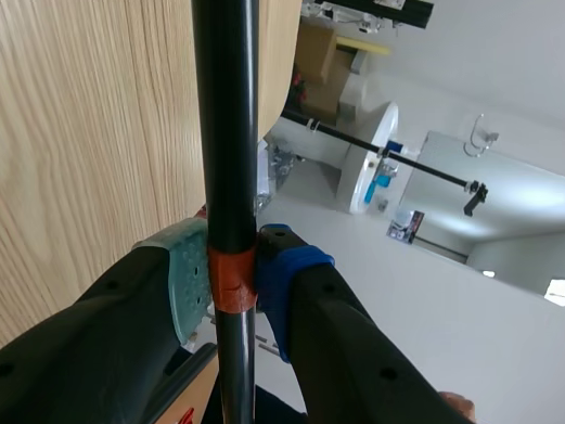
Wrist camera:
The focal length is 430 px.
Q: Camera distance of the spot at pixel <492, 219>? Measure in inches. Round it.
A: 83 in
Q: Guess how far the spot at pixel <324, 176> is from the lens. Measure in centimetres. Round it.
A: 233 cm
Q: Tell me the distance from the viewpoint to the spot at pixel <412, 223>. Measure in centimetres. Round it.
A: 220 cm
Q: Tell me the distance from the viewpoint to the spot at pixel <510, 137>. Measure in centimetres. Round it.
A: 213 cm
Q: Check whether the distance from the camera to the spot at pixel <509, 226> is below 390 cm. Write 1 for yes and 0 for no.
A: 1
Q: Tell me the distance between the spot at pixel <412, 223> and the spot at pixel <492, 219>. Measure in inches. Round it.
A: 15 in
